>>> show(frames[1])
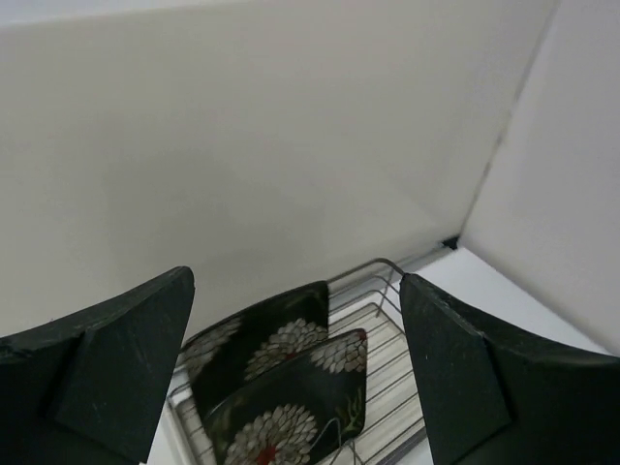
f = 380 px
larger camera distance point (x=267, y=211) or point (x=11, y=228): Point (x=267, y=211)
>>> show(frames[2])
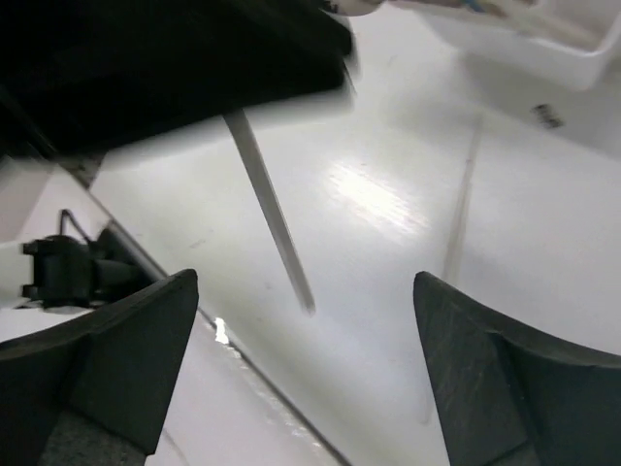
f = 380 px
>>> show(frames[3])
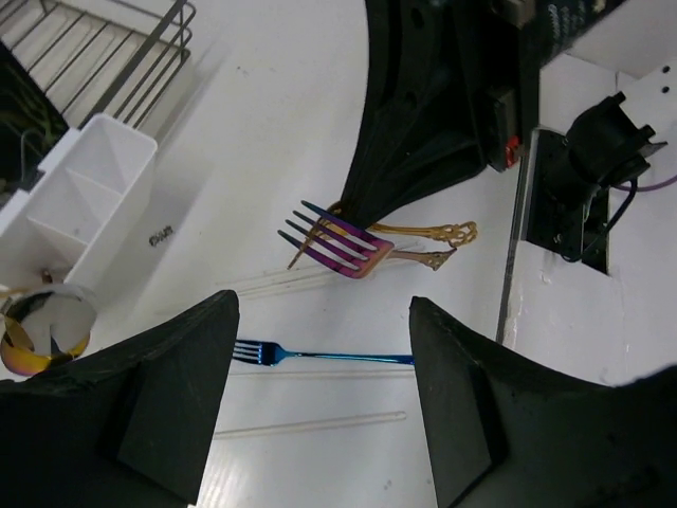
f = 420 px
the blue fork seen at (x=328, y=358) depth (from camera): 0.423 m
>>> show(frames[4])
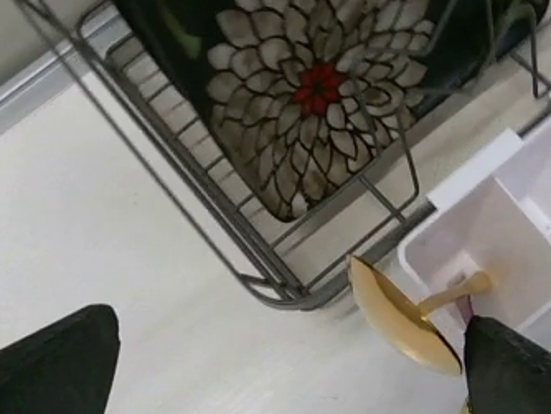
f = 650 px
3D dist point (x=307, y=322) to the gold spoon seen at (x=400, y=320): 0.221 m
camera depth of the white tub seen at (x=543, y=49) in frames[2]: 0.249 m
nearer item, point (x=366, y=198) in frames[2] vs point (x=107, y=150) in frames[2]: Point (x=107, y=150) in frames[2]
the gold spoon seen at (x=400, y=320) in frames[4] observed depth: 0.156 m
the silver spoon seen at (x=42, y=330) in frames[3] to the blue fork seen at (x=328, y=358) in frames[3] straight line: 0.262 m
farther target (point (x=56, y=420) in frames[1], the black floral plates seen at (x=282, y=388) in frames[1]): The black floral plates seen at (x=282, y=388) in frames[1]
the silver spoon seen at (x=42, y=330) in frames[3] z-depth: 0.213 m
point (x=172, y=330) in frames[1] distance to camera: 0.130 m
